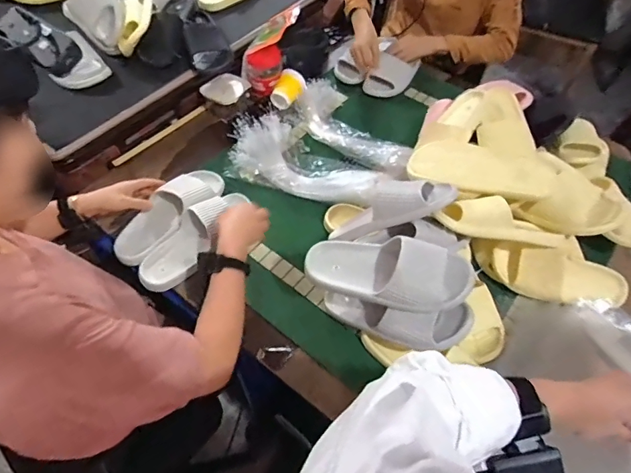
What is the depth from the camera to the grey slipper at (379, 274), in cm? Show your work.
Edges: (309, 249), (472, 290)
Actual size across the view ≈ 27.9 cm
Apparent size = √((472 − 309)² + (290 − 249)²) = 168 px
Focal length ≈ 430 px
Distance from the camera = focal length × actual size / apparent size = 430 × 27.9 / 168 = 71.4 cm
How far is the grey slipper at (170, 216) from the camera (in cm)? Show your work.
Edges: (116, 257), (215, 173)
Actual size across the view ≈ 27.8 cm
Apparent size = √((215 − 116)² + (257 − 173)²) = 130 px
Distance from the camera = focal length × actual size / apparent size = 430 × 27.8 / 130 = 92.0 cm
